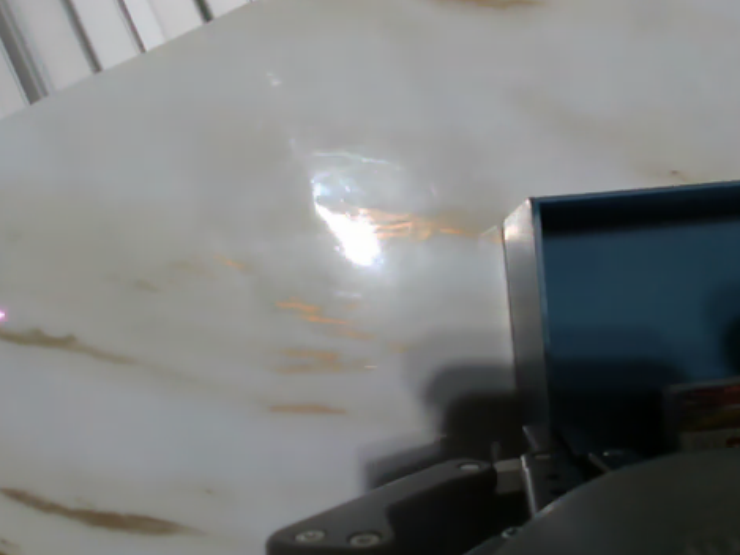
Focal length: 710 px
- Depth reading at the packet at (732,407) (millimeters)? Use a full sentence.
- The camera is separated from the packet at (732,407) by 239 millimeters.
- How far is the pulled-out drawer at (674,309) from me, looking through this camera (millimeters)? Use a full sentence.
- Judging by eye, the pulled-out drawer at (674,309) is 253 millimeters from the camera.
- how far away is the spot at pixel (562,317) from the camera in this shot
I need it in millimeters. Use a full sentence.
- From the viewpoint of this photo, the spot at pixel (562,317) is 254 millimeters away.
